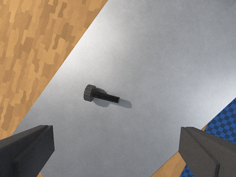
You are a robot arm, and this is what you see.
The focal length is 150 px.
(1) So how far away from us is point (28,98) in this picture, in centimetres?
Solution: ~30.3 centimetres
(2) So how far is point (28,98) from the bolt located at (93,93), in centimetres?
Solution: ~14.8 centimetres
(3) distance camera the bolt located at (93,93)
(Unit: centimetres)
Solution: ~25.4 centimetres
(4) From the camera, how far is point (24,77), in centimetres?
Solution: ~29.9 centimetres
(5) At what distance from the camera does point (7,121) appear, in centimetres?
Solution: ~31.8 centimetres
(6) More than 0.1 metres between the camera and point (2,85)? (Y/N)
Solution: Y
